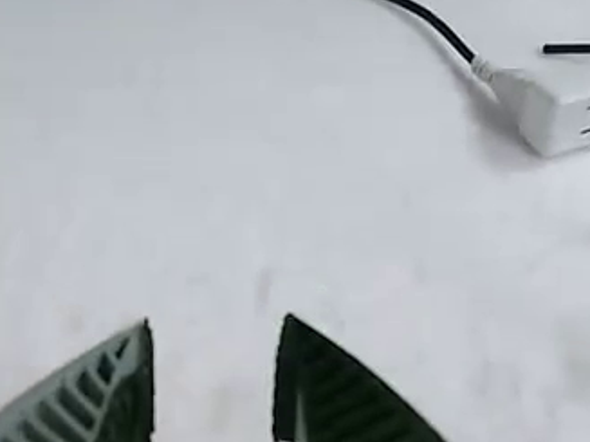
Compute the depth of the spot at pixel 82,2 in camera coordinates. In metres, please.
0.348 m
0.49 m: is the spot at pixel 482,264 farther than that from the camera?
no
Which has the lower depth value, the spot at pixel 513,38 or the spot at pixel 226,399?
the spot at pixel 226,399
